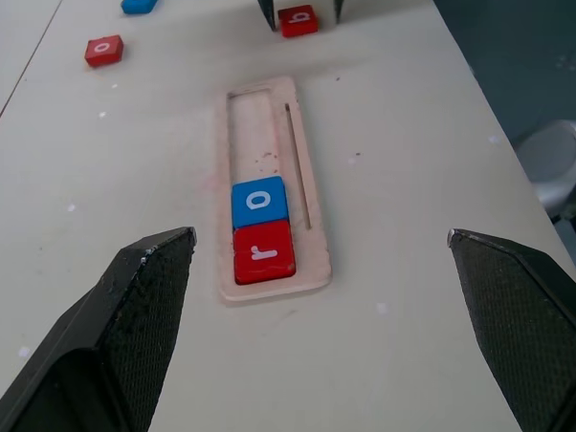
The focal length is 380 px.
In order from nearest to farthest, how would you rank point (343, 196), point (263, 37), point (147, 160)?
point (343, 196), point (147, 160), point (263, 37)

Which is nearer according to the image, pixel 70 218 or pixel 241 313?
pixel 241 313

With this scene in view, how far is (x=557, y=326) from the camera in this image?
0.063 metres

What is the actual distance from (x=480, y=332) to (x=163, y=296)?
73 millimetres

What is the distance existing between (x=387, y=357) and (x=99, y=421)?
134 millimetres

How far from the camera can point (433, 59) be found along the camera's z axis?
0.275 meters

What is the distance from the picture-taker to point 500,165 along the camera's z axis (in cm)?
21.8

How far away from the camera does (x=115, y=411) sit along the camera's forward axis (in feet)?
0.207

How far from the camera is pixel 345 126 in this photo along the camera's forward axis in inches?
9.82

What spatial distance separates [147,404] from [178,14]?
38.0cm

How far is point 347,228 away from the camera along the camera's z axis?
20.7 centimetres

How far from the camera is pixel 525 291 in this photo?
0.071m

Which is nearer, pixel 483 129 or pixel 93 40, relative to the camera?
pixel 483 129

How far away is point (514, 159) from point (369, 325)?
134 millimetres

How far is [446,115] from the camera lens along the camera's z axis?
9.59 inches

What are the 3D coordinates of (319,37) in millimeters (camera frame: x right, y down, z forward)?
(26, -148, 308)

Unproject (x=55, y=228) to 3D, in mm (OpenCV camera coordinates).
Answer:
(-147, 8, 235)

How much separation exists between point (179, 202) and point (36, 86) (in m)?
0.213

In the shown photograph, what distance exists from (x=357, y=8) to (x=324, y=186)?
197 mm

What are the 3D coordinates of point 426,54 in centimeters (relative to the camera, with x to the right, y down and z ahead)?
(10.4, -12.1, 27.9)

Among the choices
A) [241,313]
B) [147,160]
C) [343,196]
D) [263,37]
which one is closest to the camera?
[241,313]

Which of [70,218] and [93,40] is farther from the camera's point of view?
[93,40]

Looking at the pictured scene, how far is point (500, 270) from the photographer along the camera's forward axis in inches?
3.12
